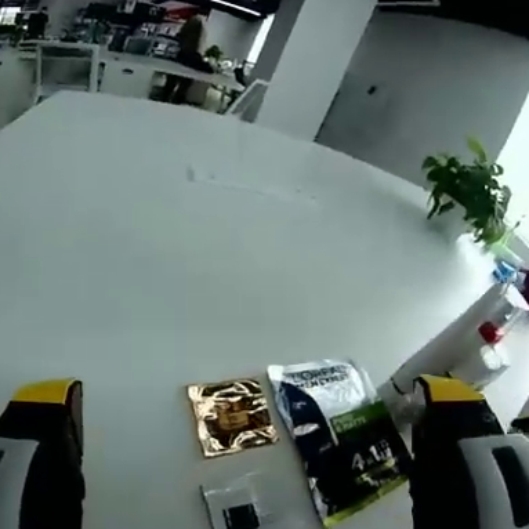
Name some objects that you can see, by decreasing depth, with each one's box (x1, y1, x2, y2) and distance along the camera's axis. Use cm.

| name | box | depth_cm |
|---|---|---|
| white cabinet | [99, 59, 155, 99] | 178.7 |
| green potted plant | [423, 137, 511, 244] | 73.7 |
| gold foil packet | [188, 378, 278, 457] | 20.5 |

